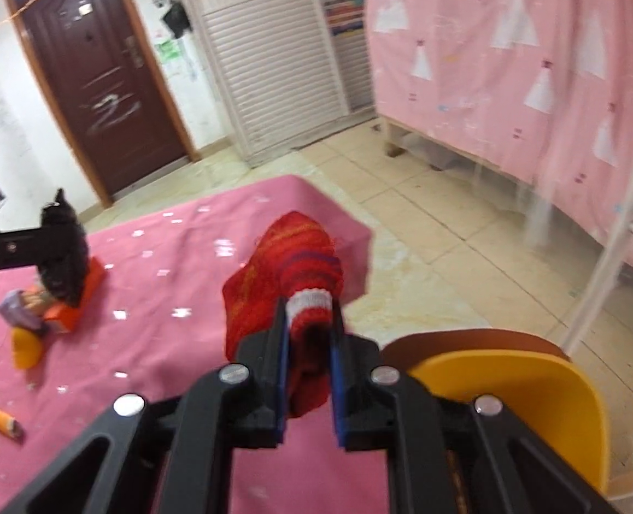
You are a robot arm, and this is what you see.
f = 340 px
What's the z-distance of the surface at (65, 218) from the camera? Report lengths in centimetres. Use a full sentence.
From the lens, the surface at (65, 218) is about 15.2 centimetres away.
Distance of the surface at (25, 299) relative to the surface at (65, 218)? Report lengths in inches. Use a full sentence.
The 3D distance between the surface at (65, 218) and the surface at (25, 299) comes to 7.2 inches.
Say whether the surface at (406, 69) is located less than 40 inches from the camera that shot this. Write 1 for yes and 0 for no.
0
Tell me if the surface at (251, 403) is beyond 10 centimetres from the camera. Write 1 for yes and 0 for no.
0
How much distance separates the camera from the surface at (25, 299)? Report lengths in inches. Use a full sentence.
From the lens, the surface at (25, 299) is about 9.5 inches away.
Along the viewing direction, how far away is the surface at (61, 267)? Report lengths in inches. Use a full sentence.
The camera sees the surface at (61, 267) at a depth of 5.8 inches.
